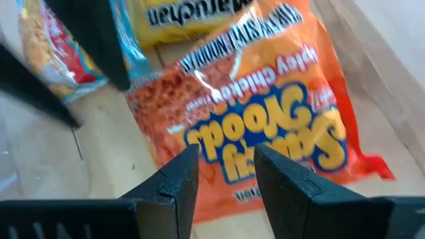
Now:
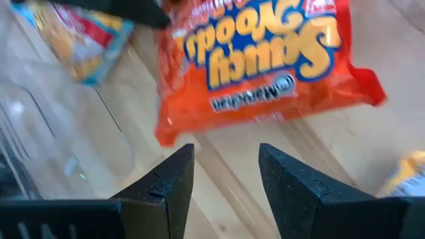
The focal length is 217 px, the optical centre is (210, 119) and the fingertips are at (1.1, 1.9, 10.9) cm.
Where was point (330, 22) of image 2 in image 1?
[336, 115]
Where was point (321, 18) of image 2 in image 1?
[328, 112]
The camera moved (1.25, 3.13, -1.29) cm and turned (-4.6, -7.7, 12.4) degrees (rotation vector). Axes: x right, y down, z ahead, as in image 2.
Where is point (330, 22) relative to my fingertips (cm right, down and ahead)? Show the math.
In image 1: (336, 115)
Lens distortion: small
Without the rotation = (336, 115) rotated by (4.6, 7.7, -12.4) degrees = (374, 63)
Disparity in x = 374 - 330 = 44 px
Pixels from centre = 374 - 210 = 164 px
Depth = (focal length × move right - pixels from centre × move ahead) / disparity = (217 × 1.25 - 164 × (-1.29)) / 44 = (271.25 - (-211.56)) / 44 = 482.81 / 44 = 11.0 cm
Right of the camera = (x - centre x) × depth / focal length = (330 - 210) × 11.0 / 217 = 6.1 cm
Down from the camera = (y - centre y) × depth / focal length = (22 - 119) × 11.0 / 217 = -4.9 cm
From the fingertips = (right, down, depth) - fingertips = (6.1, -4.9, 11.0) - (1.1, 1.9, 10.9) = (5.0, -6.8, 0.1) cm
Between the fingers? no
